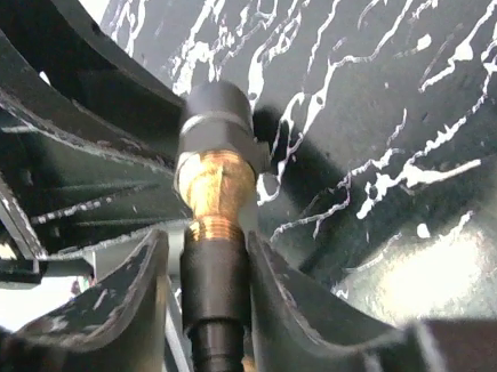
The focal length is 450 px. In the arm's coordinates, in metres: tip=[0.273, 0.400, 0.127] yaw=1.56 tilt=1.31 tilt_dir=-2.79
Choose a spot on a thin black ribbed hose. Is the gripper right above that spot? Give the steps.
Thin black ribbed hose: at (218, 349)
Where the gripper would land: (397, 252)
Error right in the picture ~ 0.026 m (measured in the arm's xy plane; from this camera angle, the point appears left of the landing spot)
Error up in the picture ~ -0.033 m
Picture right, in the arm's axes = (cos(yaw), sin(yaw)) = (cos(1.56), sin(1.56)) = (0.011, 1.000)
Picture up, in the arm's axes = (-sin(yaw), cos(yaw)) = (-1.000, 0.011)
Move = error right * picture right + error up * picture up = 0.026 * (0.011, 1.000) + (-0.033) * (-1.000, 0.011) = (0.033, 0.026) m
Goal = tip + move = (0.273, 0.400) + (0.033, 0.026) = (0.306, 0.426) m
Length of the move = sqrt(0.033**2 + 0.026**2) = 0.042 m
Lined up (within 0.02 m)? 0.042 >= 0.02, so no
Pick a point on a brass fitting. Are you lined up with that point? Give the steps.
Brass fitting: at (215, 179)
Where the gripper would land: (397, 252)
Error right in the picture ~ 0.011 m (measured in the arm's xy plane; from this camera angle, the point appears left of the landing spot)
Error up in the picture ~ 0.016 m
Picture right, in the arm's axes = (cos(yaw), sin(yaw)) = (cos(1.56), sin(1.56)) = (0.011, 1.000)
Picture up, in the arm's axes = (-sin(yaw), cos(yaw)) = (-1.000, 0.011)
Move = error right * picture right + error up * picture up = 0.011 * (0.011, 1.000) + 0.016 * (-1.000, 0.011) = (-0.016, 0.011) m
Goal = tip + move = (0.273, 0.400) + (-0.016, 0.011) = (0.257, 0.411) m
Length of the move = sqrt((-0.016)**2 + 0.011**2) = 0.019 m
Lined up (within 0.02 m)? 0.019 < 0.02, so yes
